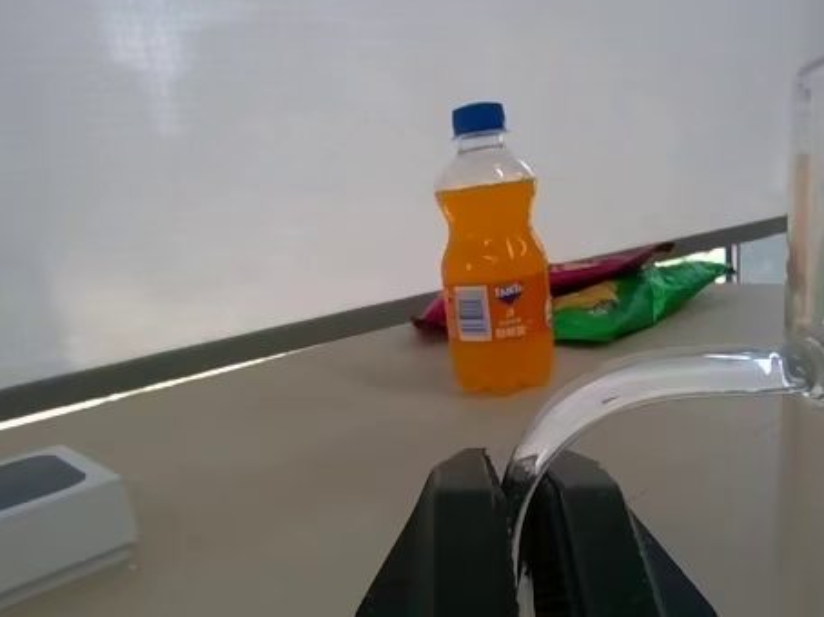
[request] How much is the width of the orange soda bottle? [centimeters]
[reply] The orange soda bottle: about 5.7 centimeters.
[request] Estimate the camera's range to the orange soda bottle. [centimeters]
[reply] Its depth is about 40.7 centimeters.
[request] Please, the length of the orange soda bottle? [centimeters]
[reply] Roughly 16.6 centimeters at its longest.
